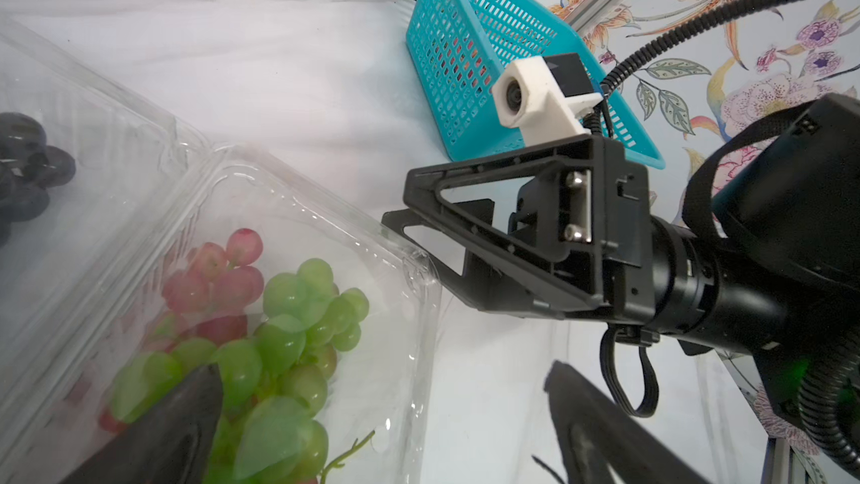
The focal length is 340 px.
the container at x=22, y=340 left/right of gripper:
Left.
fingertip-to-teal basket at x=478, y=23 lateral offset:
Right: 8 centimeters.
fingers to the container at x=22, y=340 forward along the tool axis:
3 centimeters.
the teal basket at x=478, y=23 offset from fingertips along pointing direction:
27 centimeters.
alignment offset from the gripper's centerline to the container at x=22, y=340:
Left: 15 centimeters and down: 2 centimeters.
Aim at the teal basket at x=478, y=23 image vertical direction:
Up.
